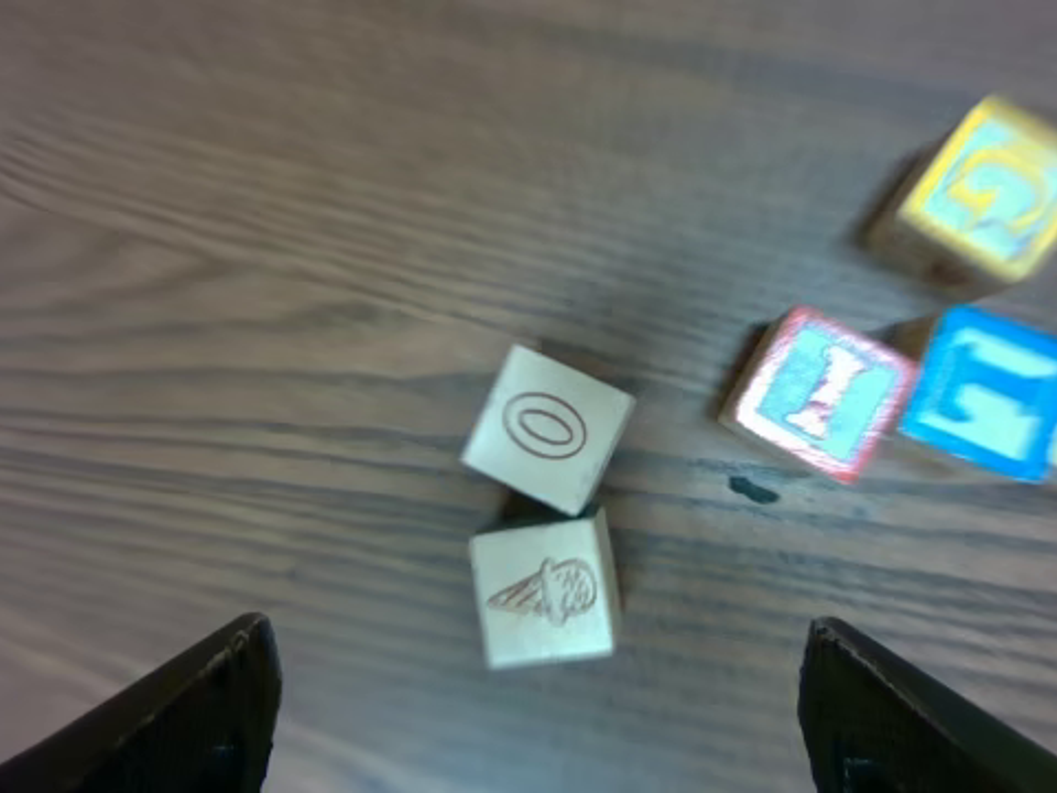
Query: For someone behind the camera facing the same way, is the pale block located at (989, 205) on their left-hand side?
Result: No
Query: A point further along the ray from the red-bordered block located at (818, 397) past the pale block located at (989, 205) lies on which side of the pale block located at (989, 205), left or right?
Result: Right
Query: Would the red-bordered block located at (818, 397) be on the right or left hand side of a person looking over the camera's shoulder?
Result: Right
